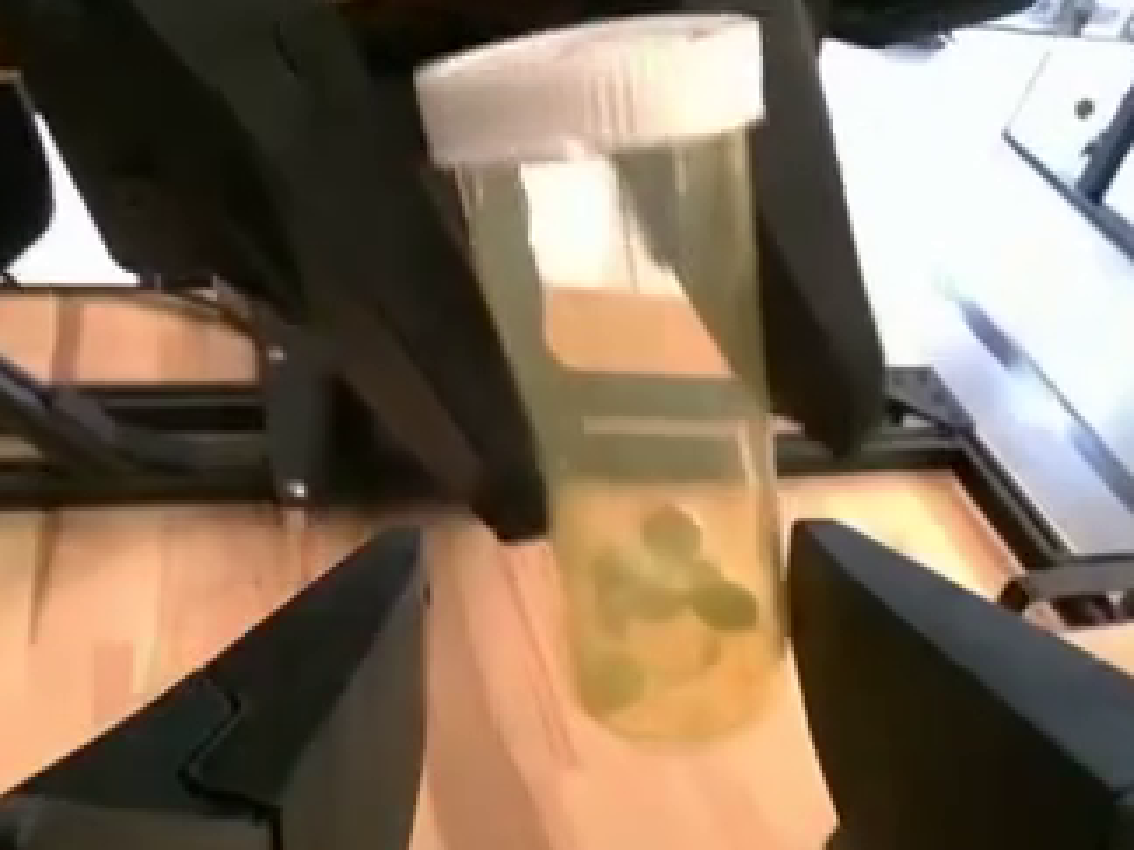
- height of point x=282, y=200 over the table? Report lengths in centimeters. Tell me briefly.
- Its height is 37.9 cm.
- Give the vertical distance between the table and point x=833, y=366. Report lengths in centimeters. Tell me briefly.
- Its height is 37.2 cm.
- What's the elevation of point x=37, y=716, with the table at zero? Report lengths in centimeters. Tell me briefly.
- Its height is 0.0 cm.
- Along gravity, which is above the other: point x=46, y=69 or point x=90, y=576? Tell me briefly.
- It's point x=46, y=69.
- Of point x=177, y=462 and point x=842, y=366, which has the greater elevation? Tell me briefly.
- It's point x=842, y=366.
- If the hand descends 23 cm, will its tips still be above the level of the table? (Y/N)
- Y
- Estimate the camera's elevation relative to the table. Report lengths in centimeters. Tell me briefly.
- It's 43.8 cm up.
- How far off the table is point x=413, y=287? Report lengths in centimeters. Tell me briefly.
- It's 37.6 cm up.
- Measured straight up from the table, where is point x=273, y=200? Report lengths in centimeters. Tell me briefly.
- It's 37.8 cm up.
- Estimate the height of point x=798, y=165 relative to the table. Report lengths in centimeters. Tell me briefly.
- It's 38.9 cm up.
